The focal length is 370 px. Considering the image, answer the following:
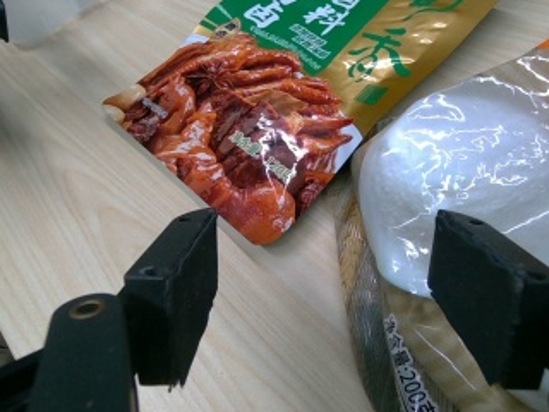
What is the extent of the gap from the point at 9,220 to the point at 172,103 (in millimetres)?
115

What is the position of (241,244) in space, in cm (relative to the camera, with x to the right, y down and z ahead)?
(-1.6, 1.8, 17.9)

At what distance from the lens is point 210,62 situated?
23.5cm

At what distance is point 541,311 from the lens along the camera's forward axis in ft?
0.208

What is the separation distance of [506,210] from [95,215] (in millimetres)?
195

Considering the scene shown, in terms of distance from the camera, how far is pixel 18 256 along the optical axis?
203mm

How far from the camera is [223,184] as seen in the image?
0.187 m

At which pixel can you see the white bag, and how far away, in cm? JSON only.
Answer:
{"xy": [493, 172], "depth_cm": 12.6}

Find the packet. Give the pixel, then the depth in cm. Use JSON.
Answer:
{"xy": [253, 145], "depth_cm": 19.3}

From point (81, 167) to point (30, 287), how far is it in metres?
0.075

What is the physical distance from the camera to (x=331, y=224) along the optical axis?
0.175 meters

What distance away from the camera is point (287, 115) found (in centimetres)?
19.8

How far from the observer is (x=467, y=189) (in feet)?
0.418

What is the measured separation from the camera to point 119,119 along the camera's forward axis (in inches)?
9.29

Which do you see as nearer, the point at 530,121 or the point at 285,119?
the point at 530,121

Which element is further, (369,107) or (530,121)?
(369,107)

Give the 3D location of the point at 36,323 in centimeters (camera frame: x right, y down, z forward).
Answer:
(-11.2, 5.6, 17.9)

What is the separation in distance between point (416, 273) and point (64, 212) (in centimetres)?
18.9

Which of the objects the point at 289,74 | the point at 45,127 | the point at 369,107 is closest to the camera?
the point at 369,107
